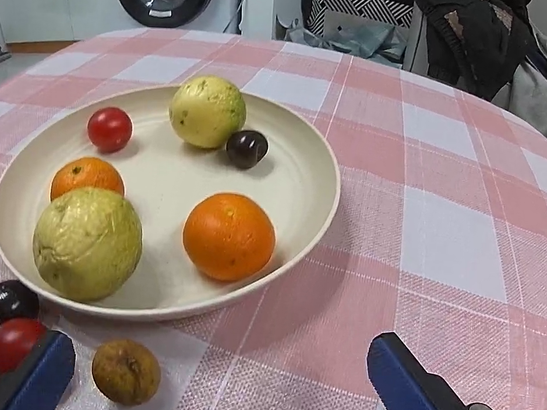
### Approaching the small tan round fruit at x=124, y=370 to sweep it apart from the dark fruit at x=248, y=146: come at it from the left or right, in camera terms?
right

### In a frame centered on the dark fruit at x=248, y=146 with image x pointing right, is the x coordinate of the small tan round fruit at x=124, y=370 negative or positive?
negative

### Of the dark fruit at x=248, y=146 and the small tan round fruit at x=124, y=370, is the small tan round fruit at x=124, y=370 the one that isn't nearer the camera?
no

